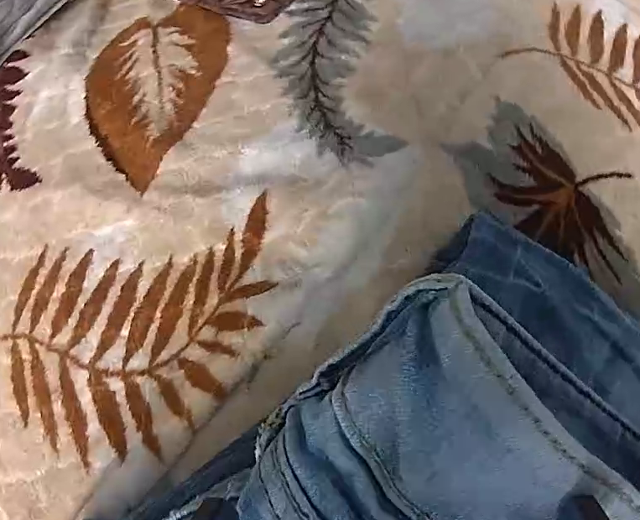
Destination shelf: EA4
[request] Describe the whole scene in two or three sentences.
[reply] A cream and tan blanket printed with brown, rust and grey leaves fills most of the view. Blue denim clothing, with lighter and darker areas, lies bunched up at the lower right. Small dark tips poke in along the bottom edge.
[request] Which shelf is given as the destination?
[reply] The destination shelf is EA4.
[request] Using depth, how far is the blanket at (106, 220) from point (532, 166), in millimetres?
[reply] Roughly 236 mm in a straight line.
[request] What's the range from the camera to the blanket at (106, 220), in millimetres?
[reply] About 271 mm from the camera.
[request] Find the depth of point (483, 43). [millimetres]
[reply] 308 mm from the camera.
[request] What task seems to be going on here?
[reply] Probably handling or folding clothes
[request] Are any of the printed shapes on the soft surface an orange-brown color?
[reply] Yes, several are.
